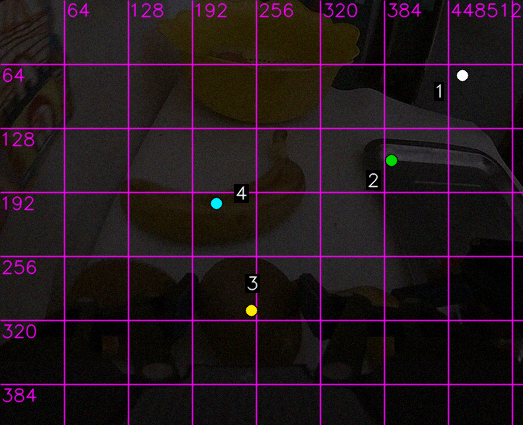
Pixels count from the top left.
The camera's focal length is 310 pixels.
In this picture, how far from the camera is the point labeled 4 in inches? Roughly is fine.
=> 8
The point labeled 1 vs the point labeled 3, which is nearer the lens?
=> point labeled 3
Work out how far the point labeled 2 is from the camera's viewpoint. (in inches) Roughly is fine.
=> 12
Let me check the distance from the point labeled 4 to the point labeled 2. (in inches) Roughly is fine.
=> 8
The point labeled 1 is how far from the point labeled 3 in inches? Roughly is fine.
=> 56
